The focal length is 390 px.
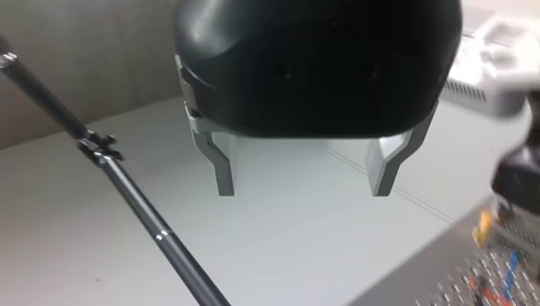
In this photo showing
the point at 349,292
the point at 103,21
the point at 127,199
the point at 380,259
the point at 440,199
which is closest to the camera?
the point at 127,199

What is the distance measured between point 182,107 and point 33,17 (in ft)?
2.900

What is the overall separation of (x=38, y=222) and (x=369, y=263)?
1300 mm

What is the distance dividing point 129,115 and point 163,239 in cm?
198.6

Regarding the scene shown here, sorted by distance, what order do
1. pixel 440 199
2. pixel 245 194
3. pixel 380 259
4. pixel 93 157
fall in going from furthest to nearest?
pixel 245 194, pixel 440 199, pixel 380 259, pixel 93 157

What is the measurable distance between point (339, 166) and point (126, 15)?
4.752 feet

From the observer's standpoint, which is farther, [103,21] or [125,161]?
[103,21]

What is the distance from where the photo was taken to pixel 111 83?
227.6cm

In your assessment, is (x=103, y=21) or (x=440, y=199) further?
(x=103, y=21)

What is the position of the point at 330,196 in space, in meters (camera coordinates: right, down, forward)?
(0.242, 0.138, 1.664)

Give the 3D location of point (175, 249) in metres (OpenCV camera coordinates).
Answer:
(-0.139, 0.118, 0.542)

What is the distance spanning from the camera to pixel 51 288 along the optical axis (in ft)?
4.204

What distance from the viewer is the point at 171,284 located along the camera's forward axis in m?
1.286

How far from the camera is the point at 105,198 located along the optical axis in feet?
5.509

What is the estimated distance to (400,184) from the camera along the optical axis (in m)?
1.617

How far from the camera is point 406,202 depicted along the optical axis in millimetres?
1616

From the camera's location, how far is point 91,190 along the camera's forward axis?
5.649 feet

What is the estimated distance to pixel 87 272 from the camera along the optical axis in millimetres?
1338

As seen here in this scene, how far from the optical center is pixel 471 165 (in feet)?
4.357

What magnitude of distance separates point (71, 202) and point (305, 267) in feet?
3.402

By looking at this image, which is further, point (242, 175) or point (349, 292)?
point (242, 175)

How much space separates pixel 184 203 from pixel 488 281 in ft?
4.490

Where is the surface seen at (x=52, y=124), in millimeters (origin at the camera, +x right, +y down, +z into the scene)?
(-1232, -226, 2160)
